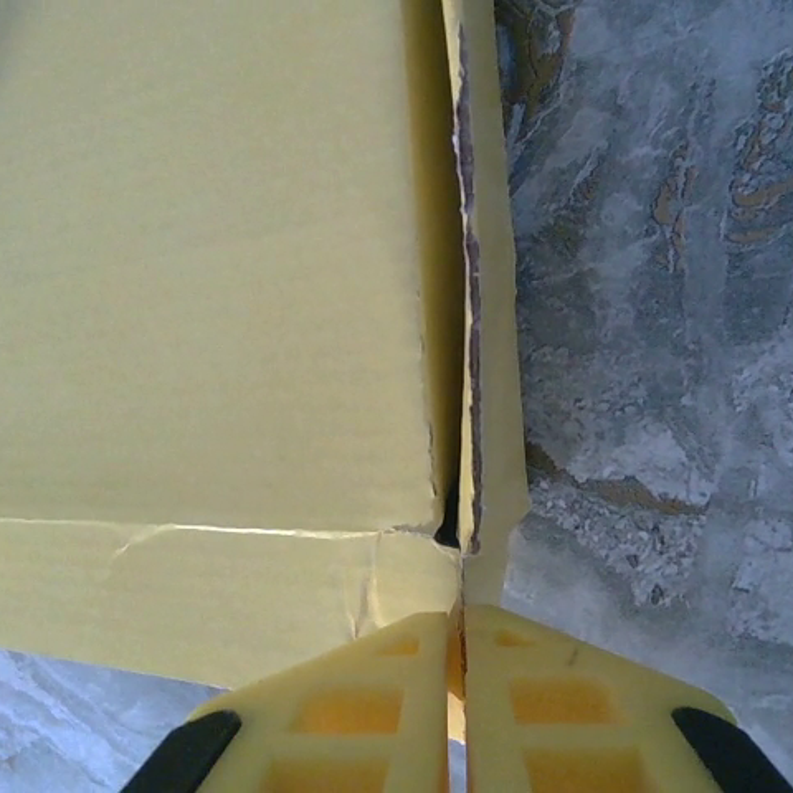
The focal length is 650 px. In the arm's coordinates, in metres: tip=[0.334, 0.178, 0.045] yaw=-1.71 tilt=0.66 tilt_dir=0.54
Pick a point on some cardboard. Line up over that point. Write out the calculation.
Cardboard: pixel (218, 354)
Going straight down, the gripper lands at: (526, 594)
Error right in the picture ≈ -0.054 m
Error up in the picture ≈ 0.047 m
Picture right, in the arm's axes = (cos(yaw), sin(yaw)) = (cos(-1.71), sin(-1.71)) = (-0.139, -0.990)
Picture up, in the arm's axes = (-sin(yaw), cos(yaw)) = (0.990, -0.139)
Move = error right × picture right + error up × picture up = -0.054 × (-0.139, -0.990) + 0.047 × (0.990, -0.139) = (0.054, 0.047) m
New position = tip + move = (0.334, 0.178) + (0.054, 0.047) = (0.388, 0.225) m
Distance to move = √(0.054² + 0.047²) = 0.072 m
Lined up before moving (within 0.02 m)? 0.072 ≥ 0.02, so no
